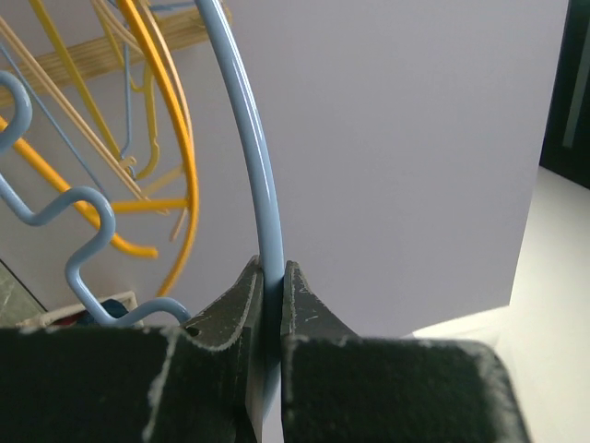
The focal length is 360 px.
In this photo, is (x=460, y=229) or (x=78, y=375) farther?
(x=460, y=229)

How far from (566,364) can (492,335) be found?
0.20 meters

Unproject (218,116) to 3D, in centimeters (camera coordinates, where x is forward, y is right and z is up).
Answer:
(68.6, -14.2, 20.3)

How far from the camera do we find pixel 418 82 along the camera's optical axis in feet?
2.36

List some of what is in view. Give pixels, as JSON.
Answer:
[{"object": "hanger", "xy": [260, 185]}]

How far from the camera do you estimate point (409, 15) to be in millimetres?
650

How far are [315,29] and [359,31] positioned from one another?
0.08 meters

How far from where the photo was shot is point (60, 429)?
0.098 feet

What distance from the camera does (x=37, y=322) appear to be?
20.90 inches

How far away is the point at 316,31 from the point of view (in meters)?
0.63

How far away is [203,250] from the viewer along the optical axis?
838 mm

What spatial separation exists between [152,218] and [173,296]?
0.22 metres

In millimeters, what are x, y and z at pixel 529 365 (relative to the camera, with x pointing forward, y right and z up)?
(1077, 712, -426)

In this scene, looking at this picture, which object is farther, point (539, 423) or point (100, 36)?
point (539, 423)

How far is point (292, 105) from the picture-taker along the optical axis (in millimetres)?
696

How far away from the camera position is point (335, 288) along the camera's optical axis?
3.184ft

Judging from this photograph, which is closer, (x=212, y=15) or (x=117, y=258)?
(x=212, y=15)

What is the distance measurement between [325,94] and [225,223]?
13.79 inches
